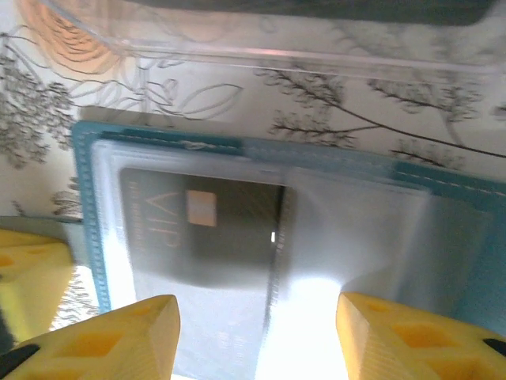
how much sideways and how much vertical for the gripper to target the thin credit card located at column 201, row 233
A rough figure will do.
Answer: That's 2 cm to the left and 2 cm up.
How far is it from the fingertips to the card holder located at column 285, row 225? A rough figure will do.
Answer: approx 3 cm
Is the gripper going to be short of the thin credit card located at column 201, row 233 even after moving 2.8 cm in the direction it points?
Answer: no
